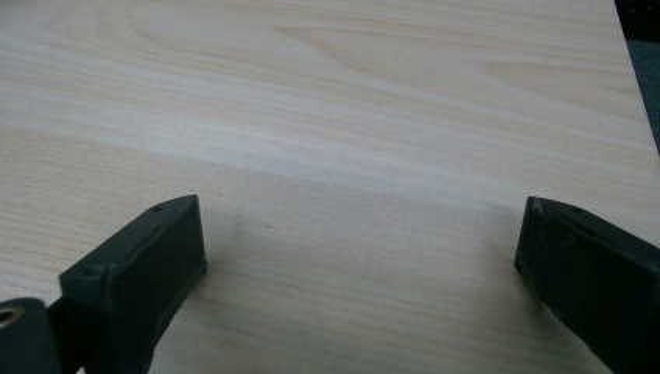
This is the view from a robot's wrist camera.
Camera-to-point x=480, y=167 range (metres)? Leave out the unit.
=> 0.113
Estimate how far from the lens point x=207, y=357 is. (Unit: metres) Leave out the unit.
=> 0.087
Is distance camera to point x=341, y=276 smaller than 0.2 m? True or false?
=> true
